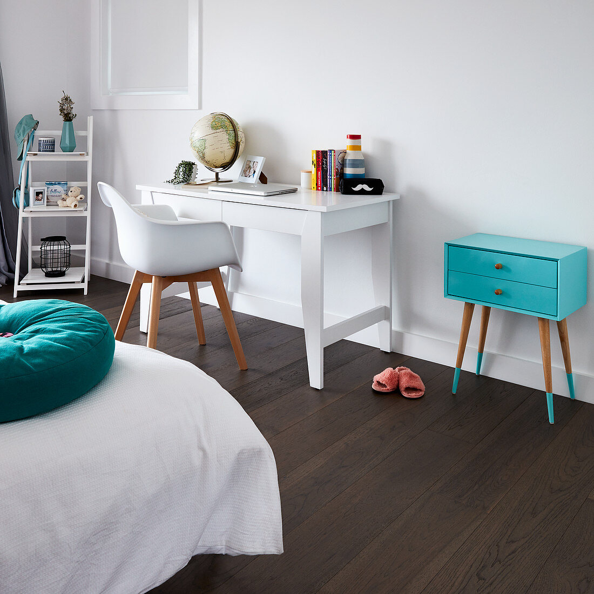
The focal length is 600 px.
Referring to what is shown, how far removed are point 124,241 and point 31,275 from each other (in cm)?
148

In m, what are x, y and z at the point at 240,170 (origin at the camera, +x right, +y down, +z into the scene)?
(-0.29, -0.65, 3.07)

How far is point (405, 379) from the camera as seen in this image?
2270 mm

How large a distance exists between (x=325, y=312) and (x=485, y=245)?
987 millimetres

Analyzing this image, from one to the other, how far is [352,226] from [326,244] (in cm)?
49

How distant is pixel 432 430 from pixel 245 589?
3.01 feet

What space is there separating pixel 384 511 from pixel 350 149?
151 centimetres

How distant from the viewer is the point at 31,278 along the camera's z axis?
3.53 metres

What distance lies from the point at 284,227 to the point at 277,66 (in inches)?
37.9

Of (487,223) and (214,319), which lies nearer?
(487,223)

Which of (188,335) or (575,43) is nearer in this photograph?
(575,43)

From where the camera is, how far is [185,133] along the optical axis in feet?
10.8

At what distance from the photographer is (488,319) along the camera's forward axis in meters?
2.37

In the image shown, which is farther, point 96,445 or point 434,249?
point 434,249

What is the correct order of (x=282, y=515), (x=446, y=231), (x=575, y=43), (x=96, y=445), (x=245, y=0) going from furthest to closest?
(x=245, y=0), (x=446, y=231), (x=575, y=43), (x=282, y=515), (x=96, y=445)

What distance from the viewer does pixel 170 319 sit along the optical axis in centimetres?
308

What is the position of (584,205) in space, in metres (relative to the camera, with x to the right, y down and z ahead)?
(1.01, -0.32, 2.10)

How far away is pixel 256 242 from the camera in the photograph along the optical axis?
3.10 m

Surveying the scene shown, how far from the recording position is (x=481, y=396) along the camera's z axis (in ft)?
7.34

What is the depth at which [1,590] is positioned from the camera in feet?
2.78

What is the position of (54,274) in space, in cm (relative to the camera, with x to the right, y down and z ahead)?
(-146, -13, 362)

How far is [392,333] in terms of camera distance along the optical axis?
2.69m

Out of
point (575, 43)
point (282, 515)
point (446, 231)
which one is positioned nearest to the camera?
point (282, 515)
